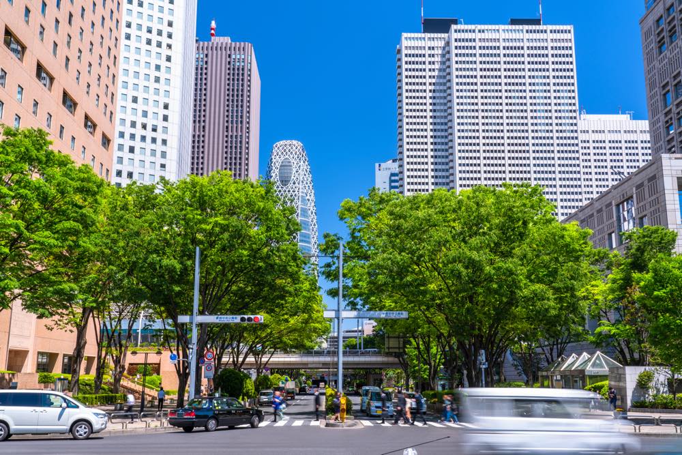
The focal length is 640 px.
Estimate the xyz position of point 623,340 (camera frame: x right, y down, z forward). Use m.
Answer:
(25.94, 10.35, 59.03)

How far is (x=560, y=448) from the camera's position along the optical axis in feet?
37.4

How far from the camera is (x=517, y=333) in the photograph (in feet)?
143

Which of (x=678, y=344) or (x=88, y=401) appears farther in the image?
(x=88, y=401)

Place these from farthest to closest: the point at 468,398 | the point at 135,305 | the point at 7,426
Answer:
the point at 135,305, the point at 7,426, the point at 468,398

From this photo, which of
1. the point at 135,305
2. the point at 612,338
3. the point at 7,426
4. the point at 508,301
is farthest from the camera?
the point at 612,338

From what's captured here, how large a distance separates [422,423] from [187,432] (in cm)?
1259

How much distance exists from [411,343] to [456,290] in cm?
2718

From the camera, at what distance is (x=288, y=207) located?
37.7 metres

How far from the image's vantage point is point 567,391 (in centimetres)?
1251

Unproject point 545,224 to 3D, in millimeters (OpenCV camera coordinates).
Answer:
(12164, -203, 38219)

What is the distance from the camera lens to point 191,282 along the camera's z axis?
3634cm

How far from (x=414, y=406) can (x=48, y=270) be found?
19.8 meters

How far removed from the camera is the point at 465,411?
41.6ft

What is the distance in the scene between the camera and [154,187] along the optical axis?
3969cm

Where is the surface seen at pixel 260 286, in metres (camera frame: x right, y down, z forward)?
(-4.50, 3.29, 36.00)

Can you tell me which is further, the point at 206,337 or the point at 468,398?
the point at 206,337

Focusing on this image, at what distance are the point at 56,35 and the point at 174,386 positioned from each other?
4323 centimetres

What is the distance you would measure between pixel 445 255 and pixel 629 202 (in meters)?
48.1

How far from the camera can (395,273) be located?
114ft

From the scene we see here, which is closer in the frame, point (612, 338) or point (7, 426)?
point (7, 426)

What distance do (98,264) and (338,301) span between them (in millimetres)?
15894

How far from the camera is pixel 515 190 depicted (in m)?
39.1
